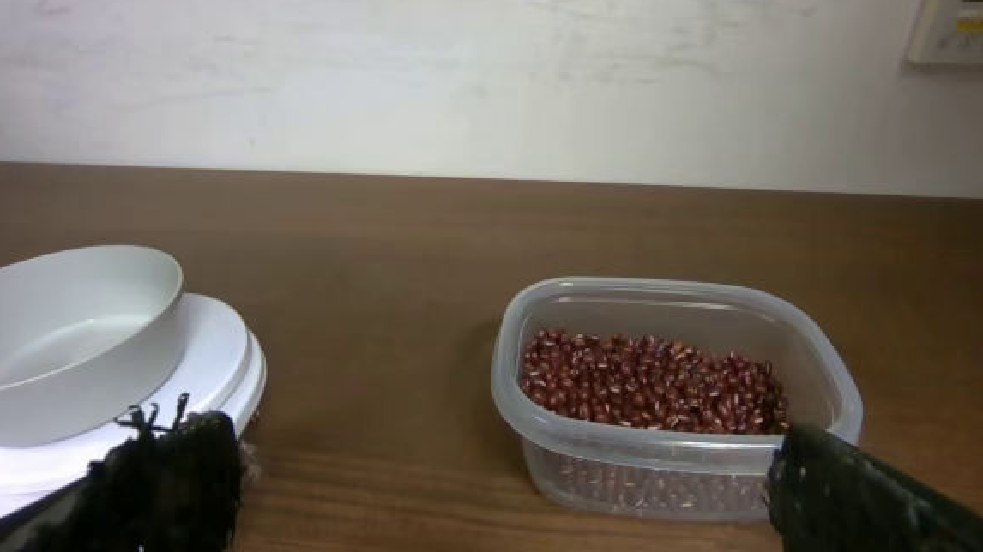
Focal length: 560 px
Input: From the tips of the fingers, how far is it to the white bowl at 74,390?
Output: The distance from the fingertips to the white bowl at 74,390 is 24.3 centimeters.
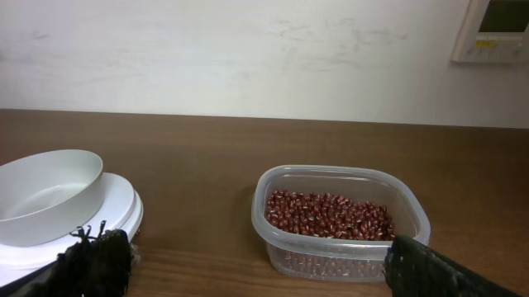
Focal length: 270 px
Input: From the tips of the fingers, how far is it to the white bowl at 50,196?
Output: The distance from the fingertips to the white bowl at 50,196 is 33.5 centimeters.
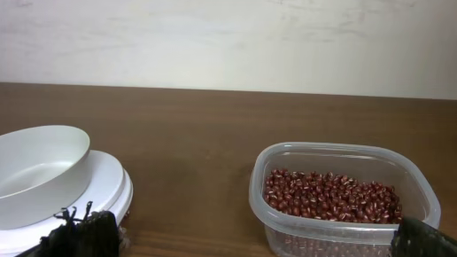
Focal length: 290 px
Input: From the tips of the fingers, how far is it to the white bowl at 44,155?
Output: The distance from the fingertips to the white bowl at 44,155 is 33.9 centimeters.
